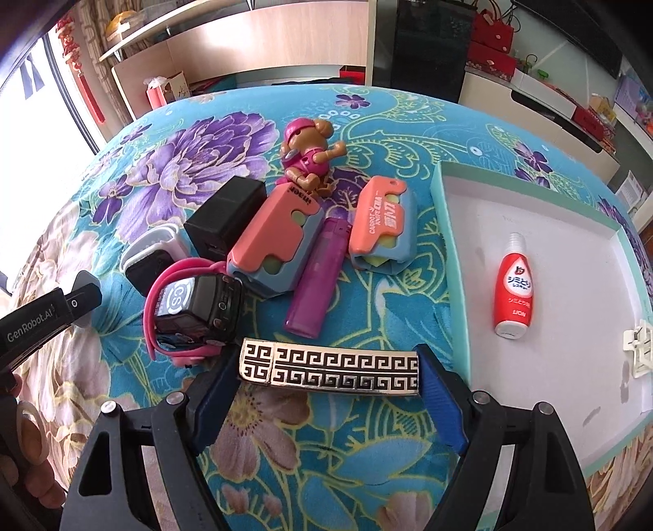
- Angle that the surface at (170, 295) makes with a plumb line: 70 degrees
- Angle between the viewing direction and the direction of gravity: 30 degrees
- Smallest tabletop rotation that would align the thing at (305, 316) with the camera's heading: 21 degrees
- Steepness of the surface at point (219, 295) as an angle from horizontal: 39 degrees
